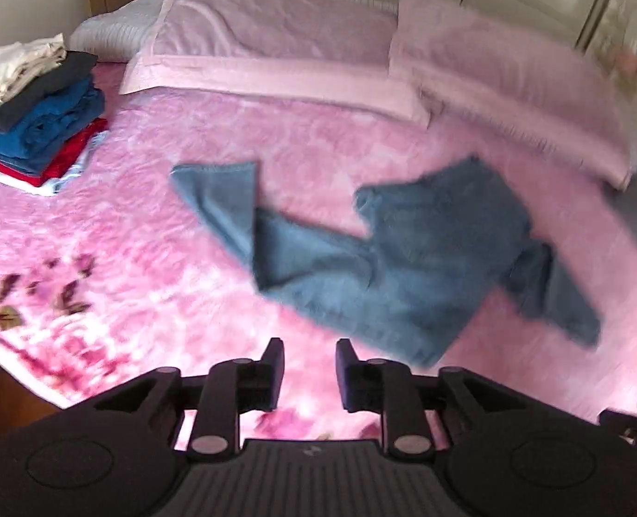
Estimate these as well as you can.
[request] Let me know the depth of the bed at (x=87, y=253). (Unit: inches)
[reply] 18.8 inches
[request] In this picture, how far from the camera is the spot at (x=559, y=315)? (Unit: inches)
[reply] 20.3 inches
[request] Q: distance between the spot at (x=210, y=453) and the bed at (x=87, y=253)? (Unit: inches)
[reply] 21.7 inches
[request] Which has more distance from the camera: the spot at (x=372, y=156) or the spot at (x=169, y=302)?
[reply] the spot at (x=372, y=156)
[request] Does the gap between the lens and the spot at (x=307, y=386) exceed 20 inches? (Y/N)
[reply] N
